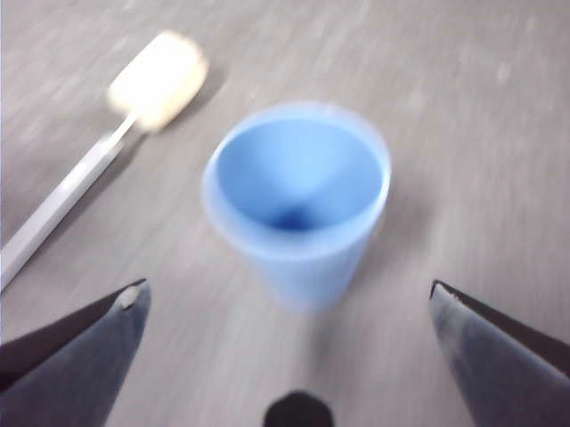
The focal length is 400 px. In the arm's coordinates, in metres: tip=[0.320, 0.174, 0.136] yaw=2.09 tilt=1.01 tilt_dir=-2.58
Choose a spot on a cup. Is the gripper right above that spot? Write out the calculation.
Cup: pixel (296, 181)
Spot straight below the gripper: (302, 382)
Offset right in the picture ≈ -0.001 m
Offset up in the picture ≈ 0.087 m
Picture right, in the arm's axes = (cos(yaw), sin(yaw)) = (cos(2.09), sin(2.09)) = (-0.496, 0.868)
Picture up, in the arm's axes = (-sin(yaw), cos(yaw)) = (-0.868, -0.496)
Move = offset right × picture right + offset up × picture up = -0.001 × (-0.496, 0.868) + 0.087 × (-0.868, -0.496) = (-0.075, -0.044) m
Goal = tip + move = (0.320, 0.174) + (-0.075, -0.044) = (0.245, 0.130) m
Length of the move = √((-0.075)² + (-0.044)²) = 0.087 m
Lined up (within 0.02 m)? 0.087 ≥ 0.02, so no
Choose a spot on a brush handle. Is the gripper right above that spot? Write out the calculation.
Brush handle: pixel (54, 208)
Spot straight below the gripper: (302, 382)
Offset right in the picture ≈ -0.188 m
Offset up in the picture ≈ 0.125 m
Picture right, in the arm's axes = (cos(yaw), sin(yaw)) = (cos(2.09), sin(2.09)) = (-0.496, 0.868)
Picture up, in the arm's axes = (-sin(yaw), cos(yaw)) = (-0.868, -0.496)
Move = offset right × picture right + offset up × picture up = -0.188 × (-0.496, 0.868) + 0.125 × (-0.868, -0.496) = (-0.015, -0.225) m
Goal = tip + move = (0.320, 0.174) + (-0.015, -0.225) = (0.305, -0.051) m
Length of the move = √((-0.015)² + (-0.225)²) = 0.225 m
Lined up (within 0.02 m)? 0.225 ≥ 0.02, so no
